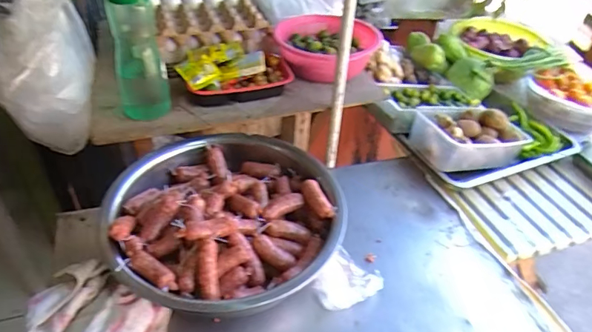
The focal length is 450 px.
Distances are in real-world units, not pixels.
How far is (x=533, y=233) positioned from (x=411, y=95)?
0.421 metres

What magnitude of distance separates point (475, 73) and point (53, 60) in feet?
3.201

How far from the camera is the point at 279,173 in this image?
838 mm

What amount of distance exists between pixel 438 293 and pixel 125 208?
53.0cm

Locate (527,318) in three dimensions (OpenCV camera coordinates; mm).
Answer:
(371, 244, 721)

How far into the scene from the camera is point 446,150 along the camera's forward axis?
0.923m

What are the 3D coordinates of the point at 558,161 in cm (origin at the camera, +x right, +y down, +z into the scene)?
(60.1, -0.9, 102.9)

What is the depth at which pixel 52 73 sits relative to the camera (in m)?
0.825

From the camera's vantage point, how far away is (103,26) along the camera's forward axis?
1.146m

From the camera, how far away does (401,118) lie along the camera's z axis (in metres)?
0.996

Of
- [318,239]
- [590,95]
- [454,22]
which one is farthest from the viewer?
[454,22]

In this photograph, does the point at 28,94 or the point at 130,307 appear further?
the point at 28,94

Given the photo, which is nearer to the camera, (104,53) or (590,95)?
(104,53)

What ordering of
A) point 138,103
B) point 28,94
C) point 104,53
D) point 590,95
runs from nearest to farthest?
point 28,94, point 138,103, point 104,53, point 590,95

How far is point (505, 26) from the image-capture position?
1389mm

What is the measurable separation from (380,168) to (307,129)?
0.187m

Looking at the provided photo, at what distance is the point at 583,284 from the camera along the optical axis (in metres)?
1.741

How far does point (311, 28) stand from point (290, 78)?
0.238m

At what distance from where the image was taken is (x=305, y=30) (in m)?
1.102

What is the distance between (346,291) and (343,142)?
0.974 m

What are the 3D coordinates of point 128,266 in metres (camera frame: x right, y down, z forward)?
(-0.232, 0.139, 0.624)

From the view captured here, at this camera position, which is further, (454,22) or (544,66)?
(454,22)

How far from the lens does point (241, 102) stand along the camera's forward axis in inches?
36.00
